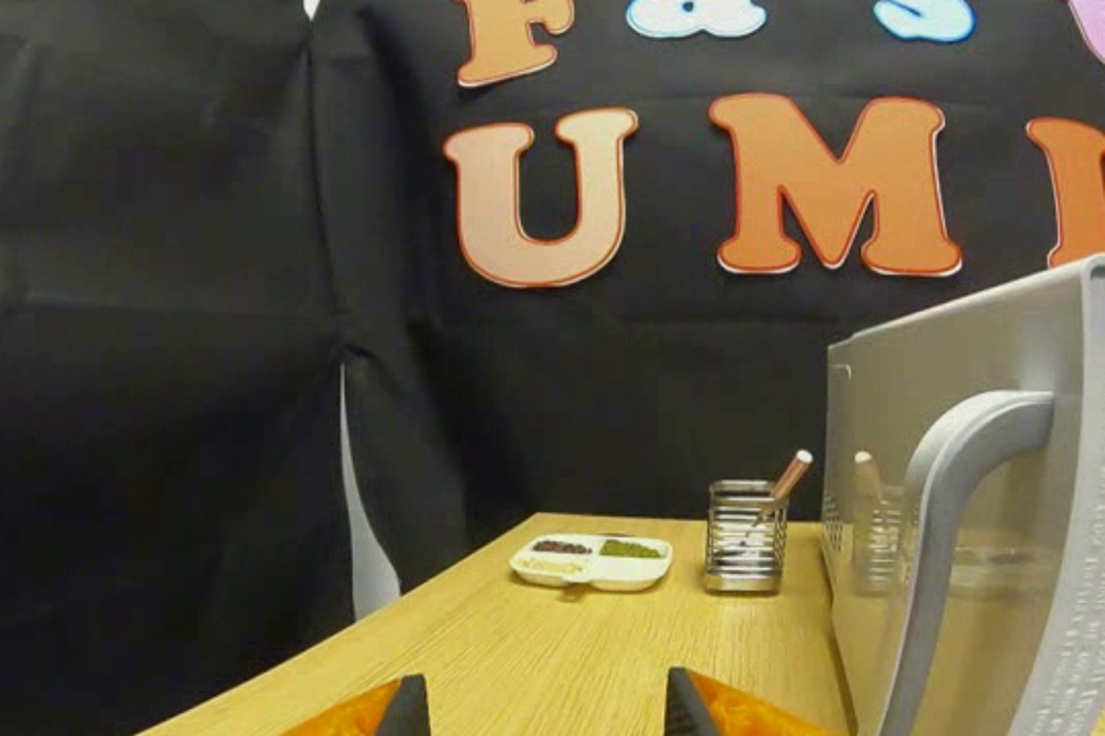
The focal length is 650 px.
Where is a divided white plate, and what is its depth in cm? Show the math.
Location: (593, 556)
Opposite edges: (514, 555), (669, 567)
Size in pixels = sqrt((669 - 514)**2 + (567 - 555)**2) = 155 px
Physical size ~ 15.8 cm
Distance from the camera = focal length * physical size / size in pixels = 650 * 15.8 / 155 = 66.3 cm
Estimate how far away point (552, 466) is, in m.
1.036
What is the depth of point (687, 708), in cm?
12.3
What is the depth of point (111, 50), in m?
0.641
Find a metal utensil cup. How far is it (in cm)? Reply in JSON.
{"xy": [743, 538], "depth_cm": 58.9}
